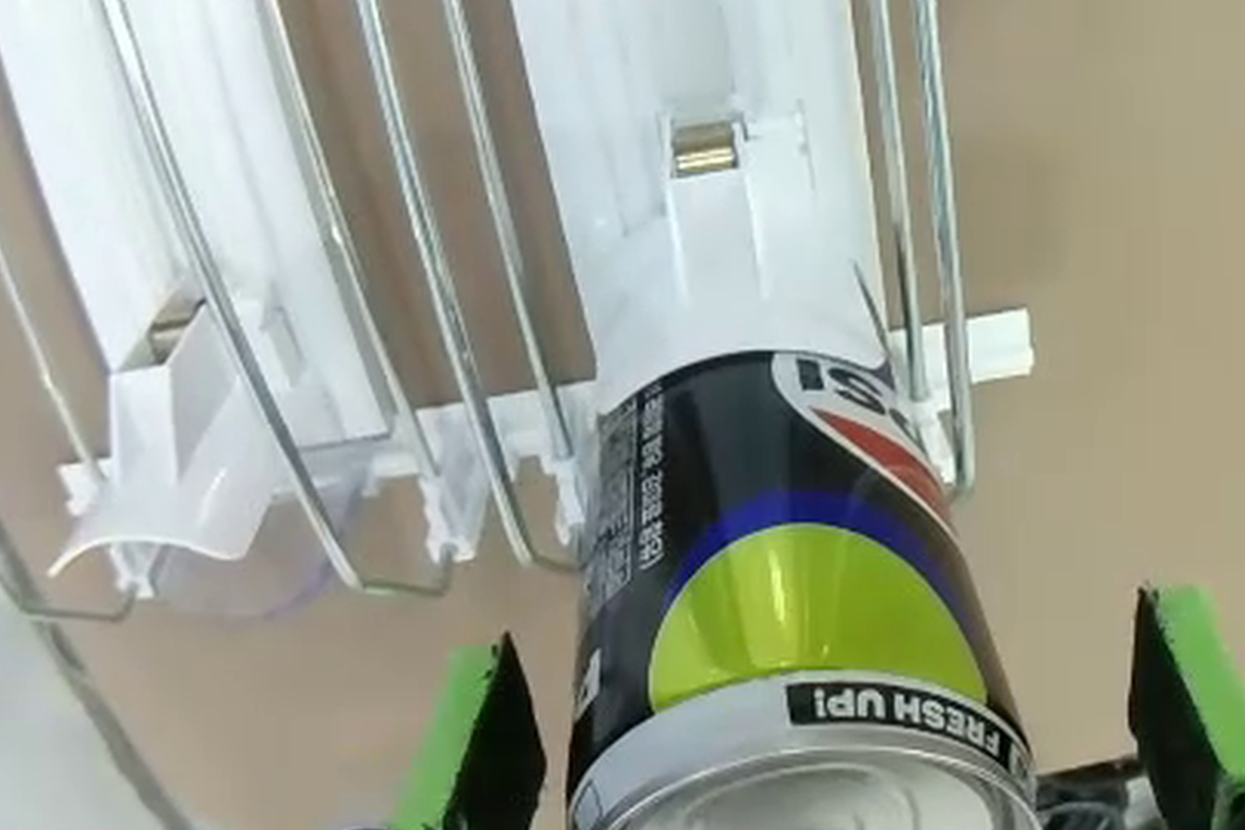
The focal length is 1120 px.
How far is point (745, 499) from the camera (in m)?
0.142
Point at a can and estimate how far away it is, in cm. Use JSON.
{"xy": [797, 745], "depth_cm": 11.0}
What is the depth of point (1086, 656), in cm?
31.6
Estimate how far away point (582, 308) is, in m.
0.242
